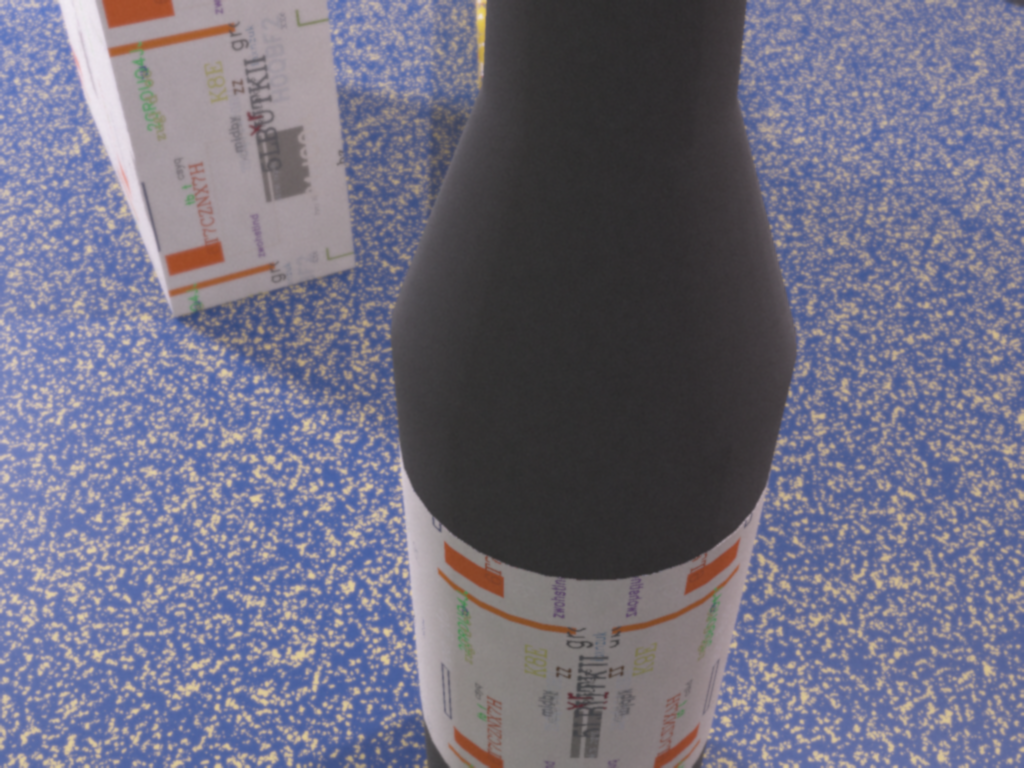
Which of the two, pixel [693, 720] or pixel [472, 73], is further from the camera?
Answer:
pixel [472, 73]
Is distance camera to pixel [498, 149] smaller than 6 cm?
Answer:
nope
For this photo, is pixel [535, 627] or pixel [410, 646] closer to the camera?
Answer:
pixel [535, 627]
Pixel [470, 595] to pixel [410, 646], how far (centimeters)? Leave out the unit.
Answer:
12.0
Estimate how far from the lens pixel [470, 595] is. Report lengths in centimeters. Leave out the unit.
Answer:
18.6
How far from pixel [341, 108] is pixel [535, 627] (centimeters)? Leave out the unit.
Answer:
33.8
